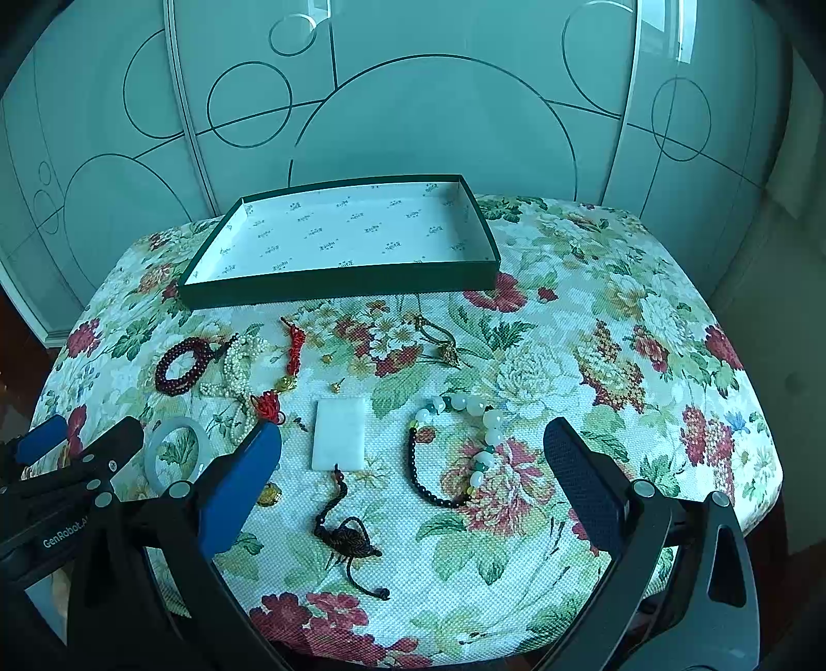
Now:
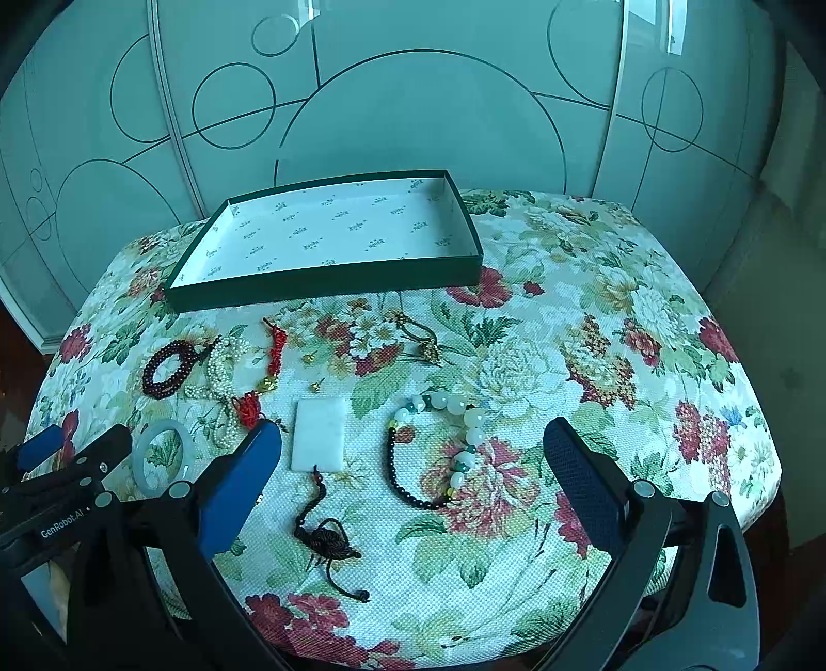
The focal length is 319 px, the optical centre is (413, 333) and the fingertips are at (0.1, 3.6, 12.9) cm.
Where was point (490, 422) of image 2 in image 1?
[508, 423]
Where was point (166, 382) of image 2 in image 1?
[180, 379]
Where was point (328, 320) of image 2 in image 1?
[347, 321]
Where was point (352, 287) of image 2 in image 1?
[370, 289]
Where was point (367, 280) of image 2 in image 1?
[385, 282]
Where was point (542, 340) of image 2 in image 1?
[556, 345]
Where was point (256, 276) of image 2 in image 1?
[272, 276]
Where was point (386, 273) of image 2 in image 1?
[403, 276]
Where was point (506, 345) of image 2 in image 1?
[522, 349]
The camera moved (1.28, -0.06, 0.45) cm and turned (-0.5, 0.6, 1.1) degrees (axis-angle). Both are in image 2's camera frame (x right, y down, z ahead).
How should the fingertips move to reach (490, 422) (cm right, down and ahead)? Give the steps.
Same point in image 1: (508, 423)
Lens distortion: too large to triangulate
Estimated depth ~ 20.7 cm
Right of the camera ~ 5.3 cm
Down from the camera ~ 6.1 cm
Offset = (right, down, depth) - fingertips = (5.3, 6.1, 20.7) - (0.1, 3.6, 12.9) = (5.2, 2.5, 7.8) cm
Between the fingers? no
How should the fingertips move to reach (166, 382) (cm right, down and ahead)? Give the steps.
Same point in image 1: (180, 379)
Lens distortion: too large to triangulate
Estimated depth ~ 21.6 cm
Right of the camera ~ -21.8 cm
Down from the camera ~ 4.3 cm
Offset = (right, down, depth) - fingertips = (-21.8, 4.3, 21.6) - (0.1, 3.6, 12.9) = (-21.9, 0.7, 8.7) cm
Between the fingers? no
